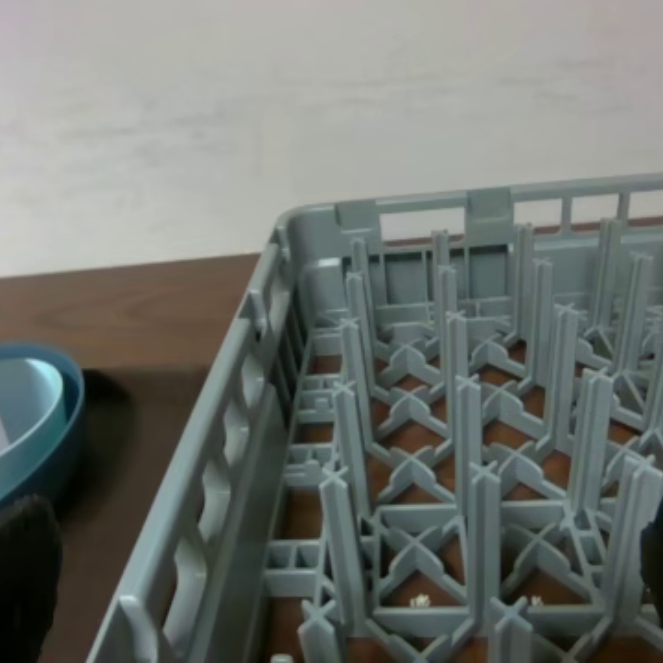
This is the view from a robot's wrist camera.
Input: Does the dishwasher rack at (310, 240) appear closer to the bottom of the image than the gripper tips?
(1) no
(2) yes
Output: 1
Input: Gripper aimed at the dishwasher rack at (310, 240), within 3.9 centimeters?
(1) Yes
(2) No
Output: 2
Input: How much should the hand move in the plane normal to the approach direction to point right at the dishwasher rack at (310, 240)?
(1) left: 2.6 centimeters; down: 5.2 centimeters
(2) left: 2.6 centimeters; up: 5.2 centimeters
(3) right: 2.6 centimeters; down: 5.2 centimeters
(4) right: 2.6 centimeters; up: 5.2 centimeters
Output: 1
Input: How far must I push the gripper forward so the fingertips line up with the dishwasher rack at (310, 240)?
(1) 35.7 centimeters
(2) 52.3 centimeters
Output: 1
